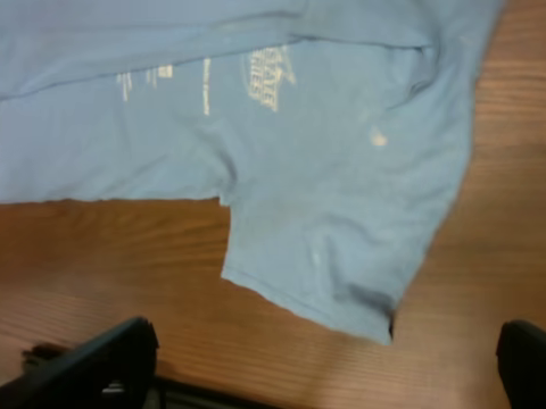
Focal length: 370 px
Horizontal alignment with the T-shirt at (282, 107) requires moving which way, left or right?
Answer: Easy: left.
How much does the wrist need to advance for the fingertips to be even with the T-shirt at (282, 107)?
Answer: Approx. 0.325 m.
